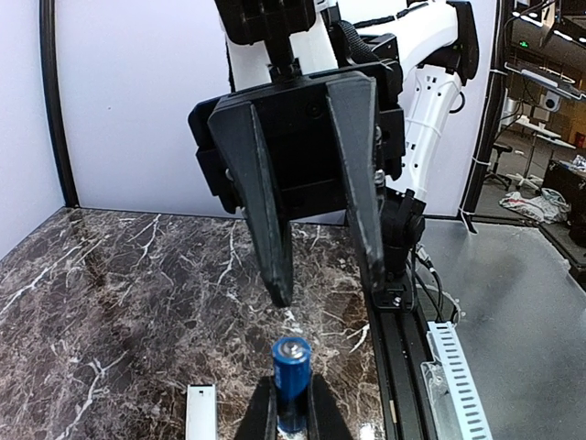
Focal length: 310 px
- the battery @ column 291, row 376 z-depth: 7.7 centimetres
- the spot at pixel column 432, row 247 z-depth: 57.2 centimetres
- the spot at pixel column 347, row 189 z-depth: 9.2 centimetres
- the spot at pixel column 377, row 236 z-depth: 8.2 centimetres
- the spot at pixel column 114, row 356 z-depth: 33.1 centimetres
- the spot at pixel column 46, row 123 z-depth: 60.3 centimetres
